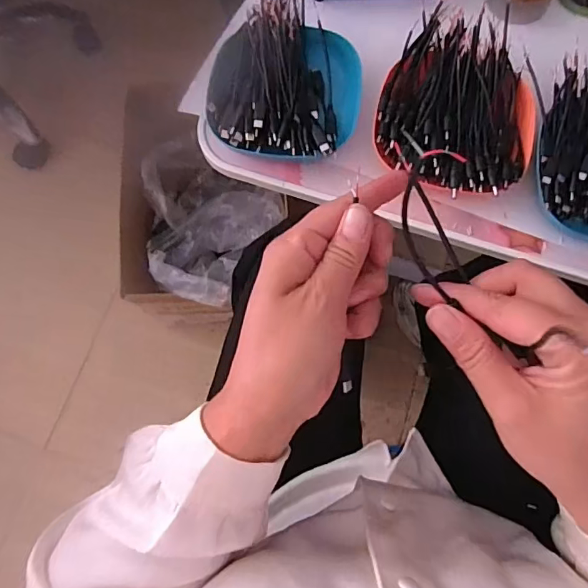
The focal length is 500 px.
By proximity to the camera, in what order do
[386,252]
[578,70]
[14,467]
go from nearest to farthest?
[386,252]
[578,70]
[14,467]

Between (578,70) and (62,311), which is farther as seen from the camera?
(62,311)

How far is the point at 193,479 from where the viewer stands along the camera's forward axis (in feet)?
0.841

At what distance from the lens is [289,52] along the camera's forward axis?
1.469 feet

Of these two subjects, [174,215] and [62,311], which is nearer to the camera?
[174,215]

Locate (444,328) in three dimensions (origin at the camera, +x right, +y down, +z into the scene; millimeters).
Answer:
(75, 17, 248)

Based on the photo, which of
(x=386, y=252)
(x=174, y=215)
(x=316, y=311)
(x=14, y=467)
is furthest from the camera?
(x=14, y=467)

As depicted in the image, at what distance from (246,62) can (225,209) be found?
356 mm

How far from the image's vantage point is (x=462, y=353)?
0.805 ft

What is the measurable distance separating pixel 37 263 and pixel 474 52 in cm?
123.3

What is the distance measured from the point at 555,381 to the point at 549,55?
1.152 ft

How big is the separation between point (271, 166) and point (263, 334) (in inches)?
9.88

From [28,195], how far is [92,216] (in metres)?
0.162

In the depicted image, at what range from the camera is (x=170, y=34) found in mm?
1467

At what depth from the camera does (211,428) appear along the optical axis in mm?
255

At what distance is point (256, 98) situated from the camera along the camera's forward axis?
437 mm

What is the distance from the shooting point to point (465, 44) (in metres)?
0.432

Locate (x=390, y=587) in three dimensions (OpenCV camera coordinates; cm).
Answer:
(4.7, 14.2, 25.1)

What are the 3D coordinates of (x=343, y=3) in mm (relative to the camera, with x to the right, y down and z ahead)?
(52, -308, 507)

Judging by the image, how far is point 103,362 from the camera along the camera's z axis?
1.130 meters

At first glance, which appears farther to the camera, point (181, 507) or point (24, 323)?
point (24, 323)

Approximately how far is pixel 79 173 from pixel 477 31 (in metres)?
1.184

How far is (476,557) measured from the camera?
0.922 feet
